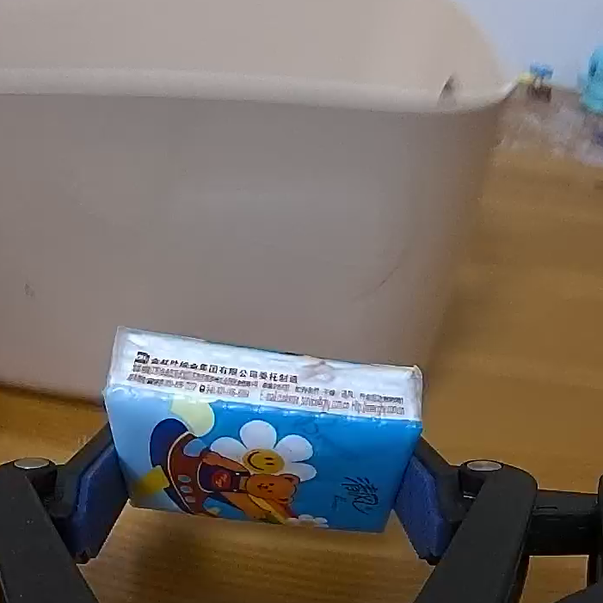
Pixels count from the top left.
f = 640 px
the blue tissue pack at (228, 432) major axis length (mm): 54
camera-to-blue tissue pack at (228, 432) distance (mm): 110
